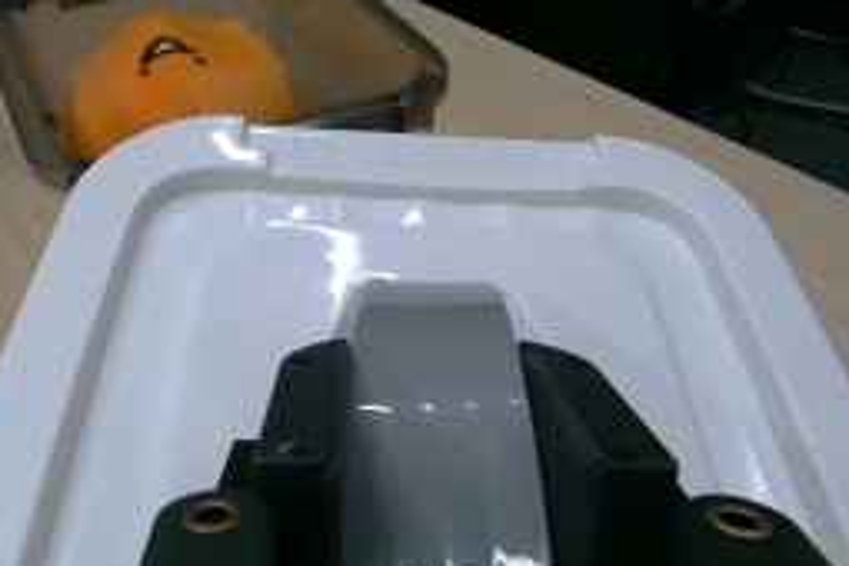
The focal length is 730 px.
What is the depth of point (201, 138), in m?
0.180
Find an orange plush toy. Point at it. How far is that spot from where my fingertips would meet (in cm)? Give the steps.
Where the fingertips would meet: at (416, 388), depth ≈ 11.2 cm
Orange plush toy: at (161, 71), depth ≈ 33.2 cm
Forward = object depth - fingertip depth = 33.2 - 11.2 = 22.0 cm
Right of the fingertips ≈ -10.0 cm
Down from the fingertips ≈ -13.3 cm
Distance = √(forward² + right² + down²) = √(22.0² + (-10.0)² + (-13.3)²) = 27.6 cm
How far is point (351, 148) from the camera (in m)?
0.185
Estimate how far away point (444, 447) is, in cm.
8.2
